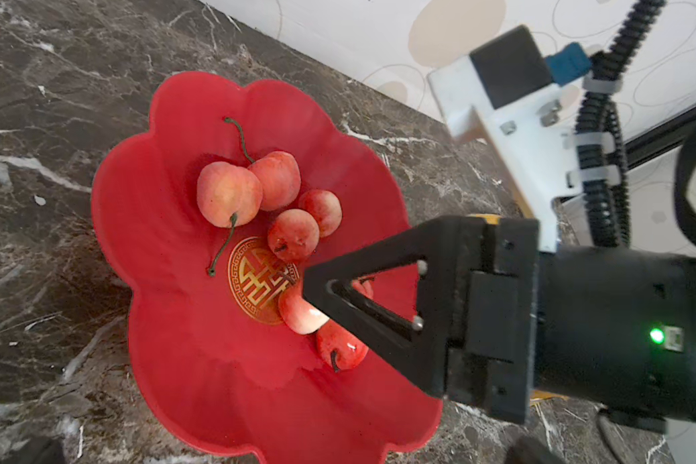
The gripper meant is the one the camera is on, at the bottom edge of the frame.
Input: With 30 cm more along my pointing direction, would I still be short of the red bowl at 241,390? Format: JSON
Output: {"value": false}
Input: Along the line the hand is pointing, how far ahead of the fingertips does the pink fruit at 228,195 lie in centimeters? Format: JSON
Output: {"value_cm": 19.0}
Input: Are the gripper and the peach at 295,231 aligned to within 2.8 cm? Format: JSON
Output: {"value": false}
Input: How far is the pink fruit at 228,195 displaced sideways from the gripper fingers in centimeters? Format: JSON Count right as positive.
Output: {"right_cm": -3.3}
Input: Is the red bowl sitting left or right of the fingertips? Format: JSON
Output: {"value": "left"}
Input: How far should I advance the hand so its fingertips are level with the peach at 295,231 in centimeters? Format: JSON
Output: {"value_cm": 20.6}
